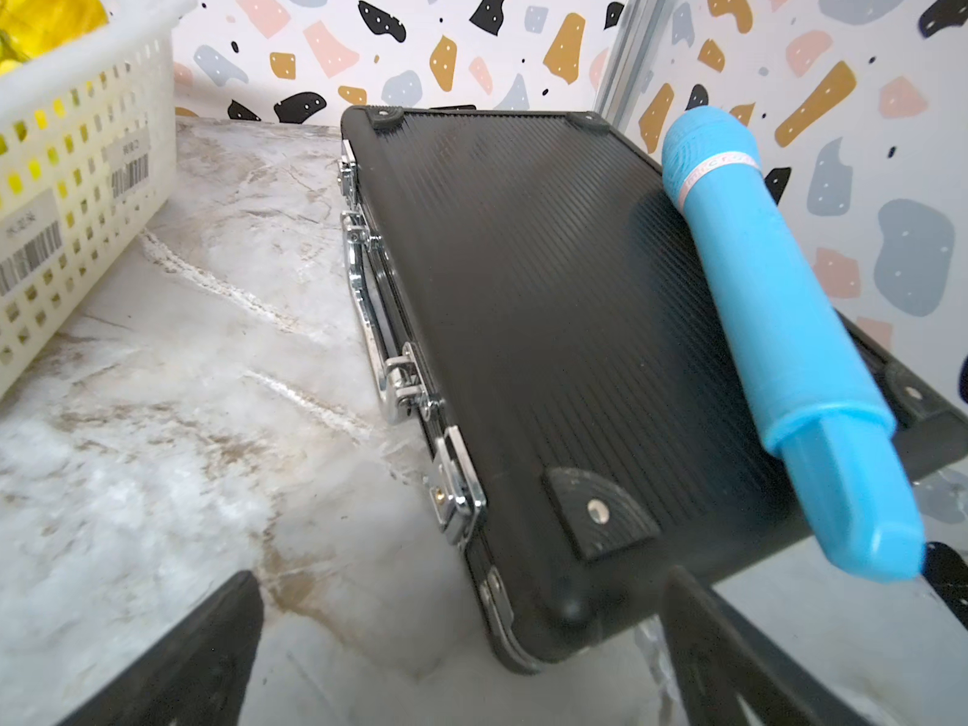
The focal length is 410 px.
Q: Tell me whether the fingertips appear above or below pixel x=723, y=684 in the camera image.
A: Above
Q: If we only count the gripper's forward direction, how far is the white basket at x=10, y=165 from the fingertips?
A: 3.4 in
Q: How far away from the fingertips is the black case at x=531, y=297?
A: 4.2 in
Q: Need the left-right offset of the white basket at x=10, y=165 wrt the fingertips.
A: Left by 6.1 in
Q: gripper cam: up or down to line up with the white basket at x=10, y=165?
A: Up
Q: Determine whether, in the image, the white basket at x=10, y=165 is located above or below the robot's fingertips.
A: Above
